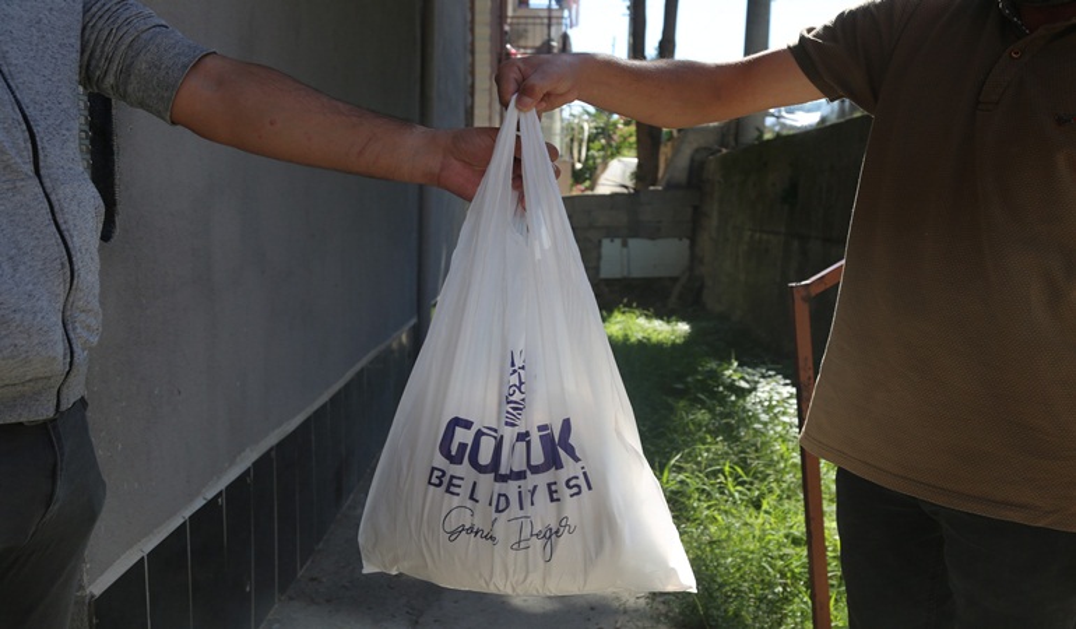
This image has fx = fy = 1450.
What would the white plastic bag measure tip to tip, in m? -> About 0.52 m
